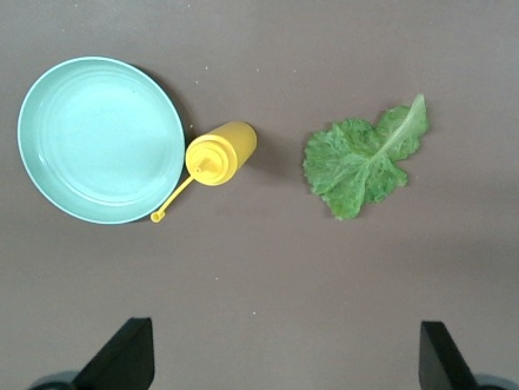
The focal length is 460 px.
A speaker who always confuses left and right asks for 'the right one' of the yellow squeeze bottle at (x=214, y=157) and the green lettuce leaf in this picture. Which do they actually want, the yellow squeeze bottle at (x=214, y=157) or the green lettuce leaf? -> the yellow squeeze bottle
Approaching the yellow squeeze bottle at (x=214, y=157) to sweep it apart from the green lettuce leaf: come at it from the left or right, in camera terms? -> right
To blur out the mint-green plate at (x=99, y=127) for privacy, which half of the image can stay sharp, right or left? -> right
To centre the mint-green plate at (x=99, y=127) in the shot, which way should the camera pan, right or left? -> left
